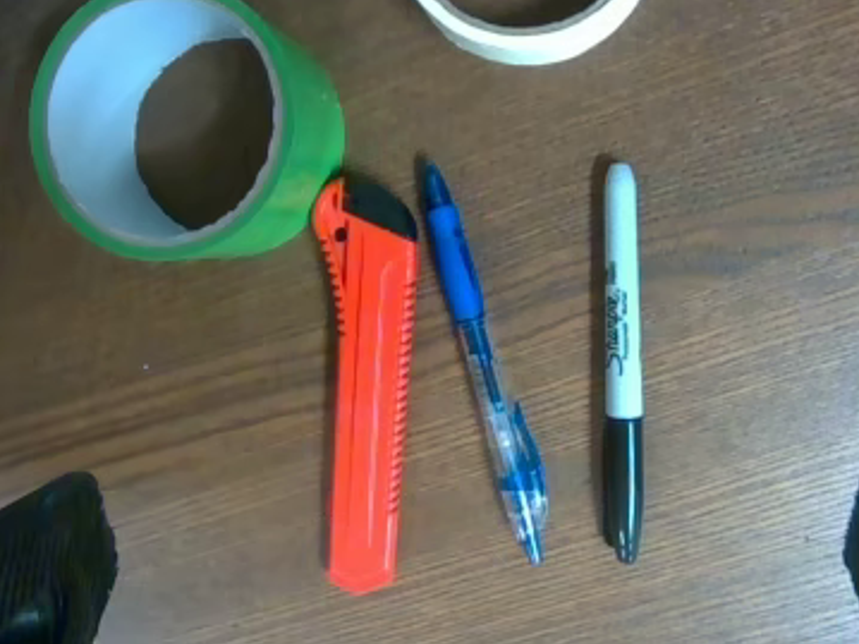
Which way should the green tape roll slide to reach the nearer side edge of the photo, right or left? Left
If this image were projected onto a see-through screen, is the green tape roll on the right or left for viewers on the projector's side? Left
